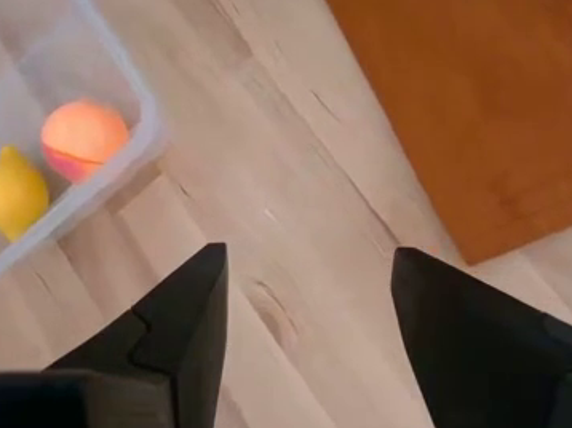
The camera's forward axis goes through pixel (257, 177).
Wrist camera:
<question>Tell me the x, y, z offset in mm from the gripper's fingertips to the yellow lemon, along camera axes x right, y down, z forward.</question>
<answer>-161, -13, 217</answer>
